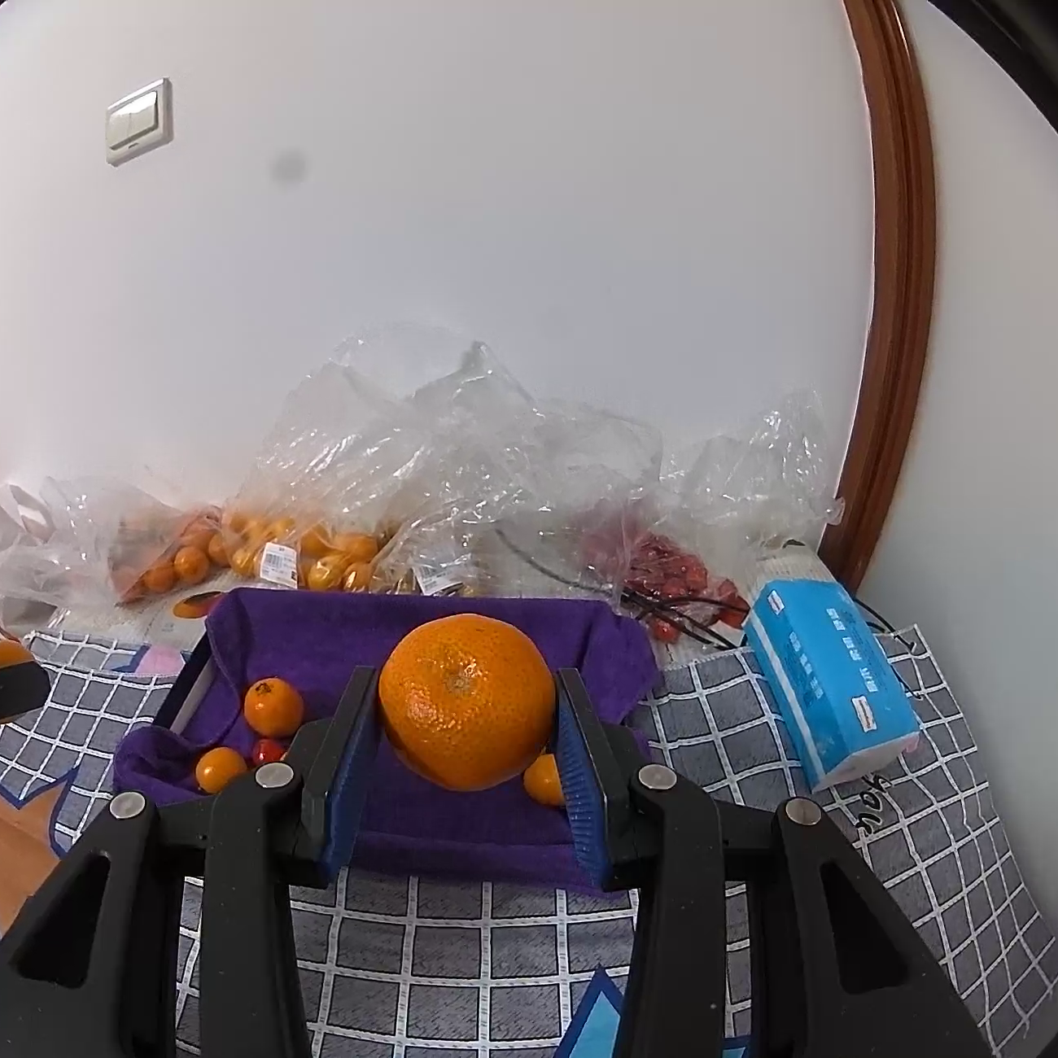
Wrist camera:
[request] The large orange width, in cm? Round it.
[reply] 4cm
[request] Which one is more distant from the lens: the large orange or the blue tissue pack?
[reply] the blue tissue pack
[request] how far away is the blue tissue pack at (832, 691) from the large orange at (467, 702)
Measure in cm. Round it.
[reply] 29cm
